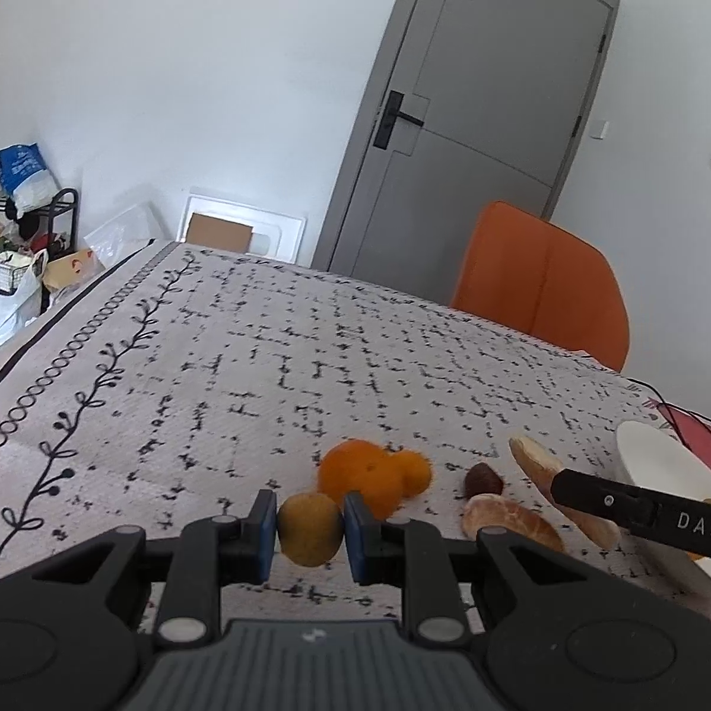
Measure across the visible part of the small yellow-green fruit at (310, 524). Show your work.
Actual span ≈ 2.4 cm
Endpoints: (310, 491), (310, 567)
Span in pixels = 567 - 491 = 76 px
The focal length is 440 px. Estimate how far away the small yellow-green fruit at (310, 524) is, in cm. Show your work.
Distance from the camera = focal length · actual span / span in pixels = 440 · 2.4 / 76 = 13.9 cm
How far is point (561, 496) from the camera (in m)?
0.182
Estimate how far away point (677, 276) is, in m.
0.901
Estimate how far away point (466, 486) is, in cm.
24.9
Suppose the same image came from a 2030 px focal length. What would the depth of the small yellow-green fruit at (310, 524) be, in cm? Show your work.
Distance from the camera = focal length · actual span / span in pixels = 2030 · 2.4 / 76 = 64.1 cm
